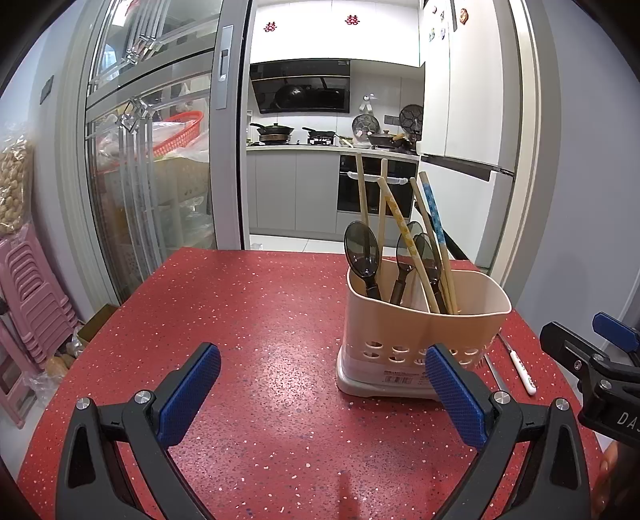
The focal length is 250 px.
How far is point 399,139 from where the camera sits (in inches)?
65.08

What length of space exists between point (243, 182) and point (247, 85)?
0.243 meters

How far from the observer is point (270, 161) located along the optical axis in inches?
71.31

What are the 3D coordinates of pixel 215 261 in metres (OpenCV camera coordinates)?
(-0.238, -0.027, 0.512)

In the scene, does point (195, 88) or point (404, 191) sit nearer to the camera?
point (195, 88)

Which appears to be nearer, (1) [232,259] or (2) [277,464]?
(2) [277,464]

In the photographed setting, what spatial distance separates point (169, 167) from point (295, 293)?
1.783 feet

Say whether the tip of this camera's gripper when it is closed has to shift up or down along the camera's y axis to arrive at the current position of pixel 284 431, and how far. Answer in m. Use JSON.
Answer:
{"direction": "down", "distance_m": 0.121}

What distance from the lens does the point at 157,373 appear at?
0.243 meters

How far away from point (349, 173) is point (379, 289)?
1708 millimetres

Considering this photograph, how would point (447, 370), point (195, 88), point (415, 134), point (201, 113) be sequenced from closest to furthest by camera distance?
point (447, 370) → point (195, 88) → point (201, 113) → point (415, 134)

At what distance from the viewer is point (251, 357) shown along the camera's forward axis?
29.0cm

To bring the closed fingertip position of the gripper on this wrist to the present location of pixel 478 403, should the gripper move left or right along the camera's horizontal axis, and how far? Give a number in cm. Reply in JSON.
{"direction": "right", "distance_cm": 5.2}

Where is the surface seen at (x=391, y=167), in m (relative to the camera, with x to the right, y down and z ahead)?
(0.525, -0.816, 1.724)

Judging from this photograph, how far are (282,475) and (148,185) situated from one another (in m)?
0.740

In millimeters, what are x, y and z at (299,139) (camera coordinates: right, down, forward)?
(-209, -1192, 1958)

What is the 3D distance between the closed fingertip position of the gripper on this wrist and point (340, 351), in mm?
159

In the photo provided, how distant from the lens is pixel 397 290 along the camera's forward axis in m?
0.238

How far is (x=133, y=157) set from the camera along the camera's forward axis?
19.50 inches

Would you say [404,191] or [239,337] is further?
[404,191]

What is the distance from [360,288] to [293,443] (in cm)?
16.5

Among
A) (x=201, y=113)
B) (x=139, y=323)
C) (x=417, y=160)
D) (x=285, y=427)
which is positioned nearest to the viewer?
(x=285, y=427)

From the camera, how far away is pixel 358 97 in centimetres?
186.7

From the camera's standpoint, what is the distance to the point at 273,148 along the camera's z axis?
175.0 cm

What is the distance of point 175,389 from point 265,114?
8.523 ft

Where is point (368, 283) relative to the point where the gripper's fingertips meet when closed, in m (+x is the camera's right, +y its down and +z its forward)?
(0.042, -0.026, 0.096)

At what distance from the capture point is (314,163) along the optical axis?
5.822ft
